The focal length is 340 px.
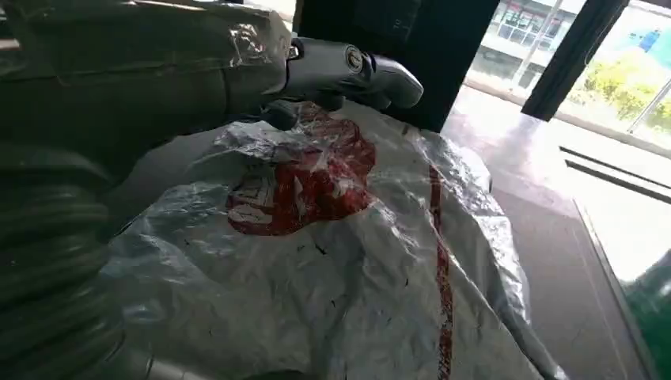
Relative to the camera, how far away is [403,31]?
254mm

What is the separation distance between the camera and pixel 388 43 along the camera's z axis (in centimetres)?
26.2
